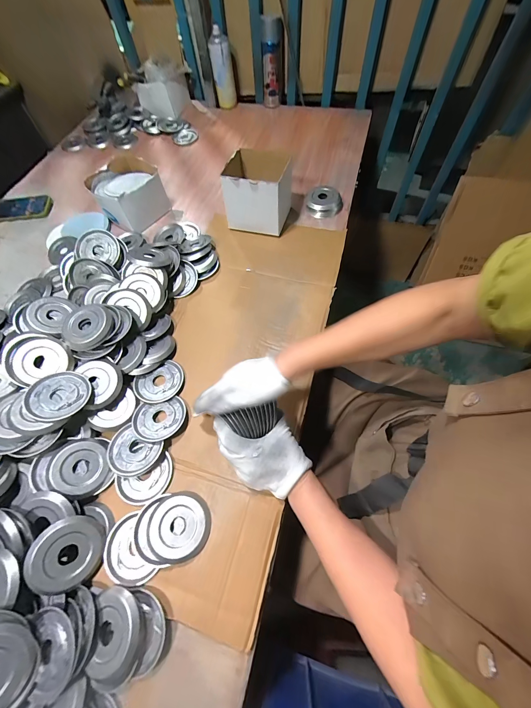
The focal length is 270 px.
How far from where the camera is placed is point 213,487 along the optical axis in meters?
0.420

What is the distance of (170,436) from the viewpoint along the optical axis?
1.443ft

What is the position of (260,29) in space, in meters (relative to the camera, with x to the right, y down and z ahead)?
(-0.020, -1.216, 1.018)

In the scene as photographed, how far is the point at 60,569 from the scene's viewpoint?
35.3 cm

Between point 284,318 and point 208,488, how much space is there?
0.336 metres

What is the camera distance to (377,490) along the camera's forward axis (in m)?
0.357

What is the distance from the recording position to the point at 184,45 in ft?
3.456

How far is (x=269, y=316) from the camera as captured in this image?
0.558 m

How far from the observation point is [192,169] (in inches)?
34.84

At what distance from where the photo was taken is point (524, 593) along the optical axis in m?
0.158

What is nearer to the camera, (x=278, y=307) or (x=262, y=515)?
(x=262, y=515)

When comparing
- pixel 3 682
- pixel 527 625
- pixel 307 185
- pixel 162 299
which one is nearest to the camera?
pixel 527 625

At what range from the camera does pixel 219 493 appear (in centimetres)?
41.7

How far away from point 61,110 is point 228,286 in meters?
1.654

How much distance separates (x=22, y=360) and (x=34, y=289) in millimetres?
296

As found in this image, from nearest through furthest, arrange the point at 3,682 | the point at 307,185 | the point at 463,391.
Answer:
the point at 463,391
the point at 3,682
the point at 307,185

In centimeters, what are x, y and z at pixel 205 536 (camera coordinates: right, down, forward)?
(-8.5, 25.8, 38.4)

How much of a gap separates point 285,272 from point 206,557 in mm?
534

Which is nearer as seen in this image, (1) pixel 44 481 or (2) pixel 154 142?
(1) pixel 44 481

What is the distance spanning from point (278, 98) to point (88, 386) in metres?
1.305

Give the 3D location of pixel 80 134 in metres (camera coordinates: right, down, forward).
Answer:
(-0.746, -0.882, 1.095)

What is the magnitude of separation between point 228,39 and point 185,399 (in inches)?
54.82

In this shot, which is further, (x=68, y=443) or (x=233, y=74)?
(x=233, y=74)
